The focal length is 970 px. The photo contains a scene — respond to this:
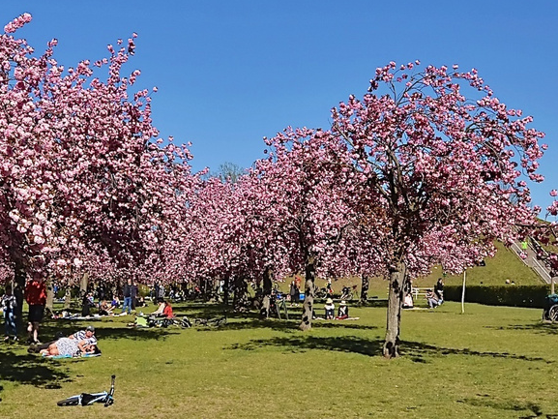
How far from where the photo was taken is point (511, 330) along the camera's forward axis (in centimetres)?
4182

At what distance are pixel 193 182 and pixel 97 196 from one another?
9166 millimetres

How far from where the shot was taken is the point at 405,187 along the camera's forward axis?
25.1 m

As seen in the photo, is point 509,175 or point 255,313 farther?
point 255,313

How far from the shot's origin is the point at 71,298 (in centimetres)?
6373

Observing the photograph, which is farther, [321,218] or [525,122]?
[321,218]

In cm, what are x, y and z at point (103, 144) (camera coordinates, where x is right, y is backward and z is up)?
(-495, -2697, 182)

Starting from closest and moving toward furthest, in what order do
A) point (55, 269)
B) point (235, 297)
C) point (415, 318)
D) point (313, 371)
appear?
1. point (55, 269)
2. point (313, 371)
3. point (415, 318)
4. point (235, 297)

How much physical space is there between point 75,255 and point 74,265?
4945 millimetres

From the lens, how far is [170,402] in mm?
16681

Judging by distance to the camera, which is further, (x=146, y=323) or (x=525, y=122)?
(x=146, y=323)

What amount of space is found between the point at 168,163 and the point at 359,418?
56.9 ft

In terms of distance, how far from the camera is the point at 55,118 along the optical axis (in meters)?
24.9

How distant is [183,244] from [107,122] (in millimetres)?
26371

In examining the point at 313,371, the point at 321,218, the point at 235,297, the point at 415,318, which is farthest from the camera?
the point at 235,297

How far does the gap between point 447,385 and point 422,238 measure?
6425mm

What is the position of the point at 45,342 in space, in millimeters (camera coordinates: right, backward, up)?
(-7019, -28940, -4000)

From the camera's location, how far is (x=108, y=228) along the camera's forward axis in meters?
28.5

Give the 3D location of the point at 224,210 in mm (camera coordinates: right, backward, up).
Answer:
(-2823, -50050, -36)

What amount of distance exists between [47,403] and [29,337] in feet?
43.4

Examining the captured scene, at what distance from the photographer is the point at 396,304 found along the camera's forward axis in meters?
25.6

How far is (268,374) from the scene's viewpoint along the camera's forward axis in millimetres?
21384

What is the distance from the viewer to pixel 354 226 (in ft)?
106
